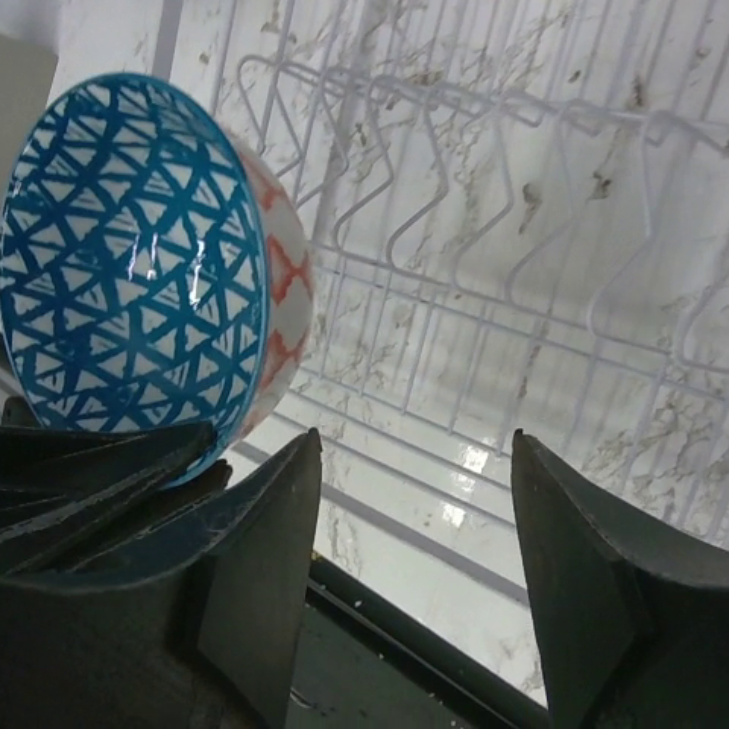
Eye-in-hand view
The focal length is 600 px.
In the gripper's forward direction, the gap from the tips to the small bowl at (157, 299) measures 3.0 inches.
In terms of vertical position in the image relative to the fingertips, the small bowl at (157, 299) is further up.
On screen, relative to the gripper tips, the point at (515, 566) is lower.
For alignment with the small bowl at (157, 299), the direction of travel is left.
